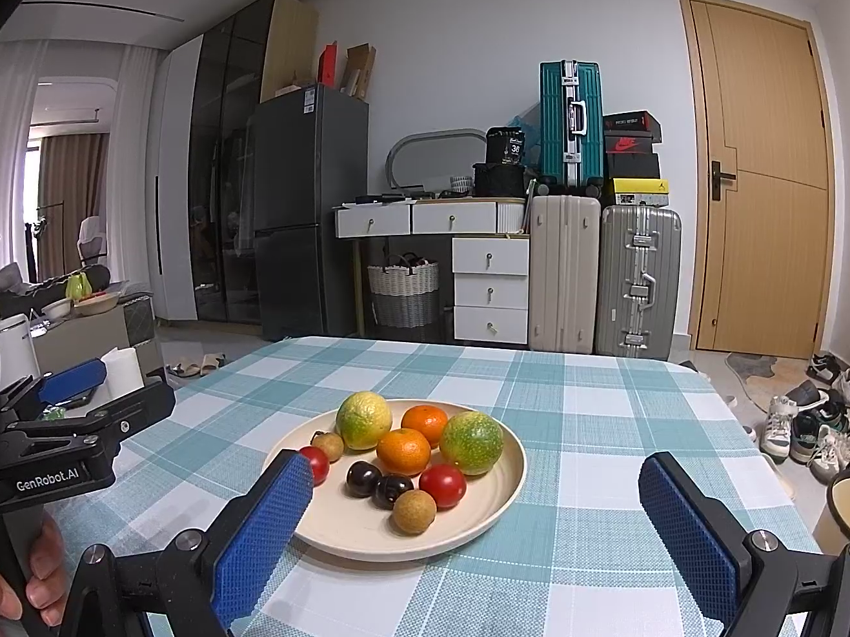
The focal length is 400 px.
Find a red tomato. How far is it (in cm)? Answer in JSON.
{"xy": [441, 481], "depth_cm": 26.8}
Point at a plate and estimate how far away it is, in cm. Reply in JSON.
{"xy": [341, 525], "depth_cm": 24.8}
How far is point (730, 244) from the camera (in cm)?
198.9
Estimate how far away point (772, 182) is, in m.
1.805
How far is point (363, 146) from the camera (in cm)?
213.3
